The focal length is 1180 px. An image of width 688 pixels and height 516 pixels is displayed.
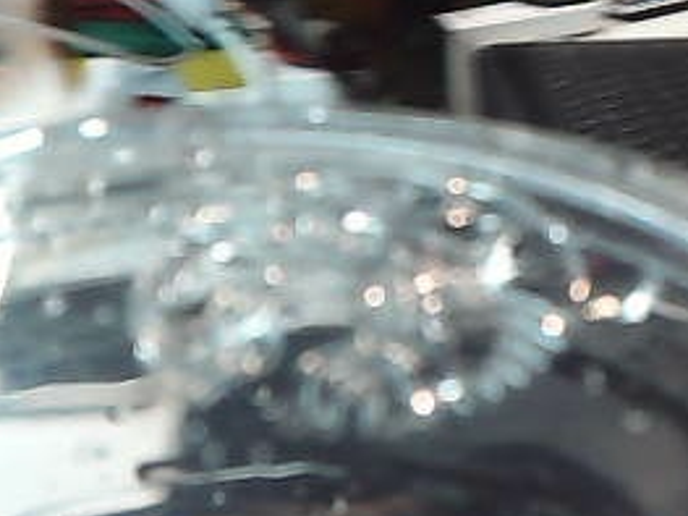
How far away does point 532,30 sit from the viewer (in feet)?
2.383

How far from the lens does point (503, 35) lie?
0.716 m

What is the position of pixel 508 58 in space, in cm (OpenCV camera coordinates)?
(9.4, -11.3, 67.0)

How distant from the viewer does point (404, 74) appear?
728 millimetres

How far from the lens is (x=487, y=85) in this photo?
2.073 ft

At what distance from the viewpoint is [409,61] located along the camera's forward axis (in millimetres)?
741

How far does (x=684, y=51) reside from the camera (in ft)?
2.223

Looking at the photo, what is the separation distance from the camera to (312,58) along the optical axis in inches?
28.73

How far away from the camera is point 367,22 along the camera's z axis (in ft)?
2.393

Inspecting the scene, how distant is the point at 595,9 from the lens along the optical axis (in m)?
0.763
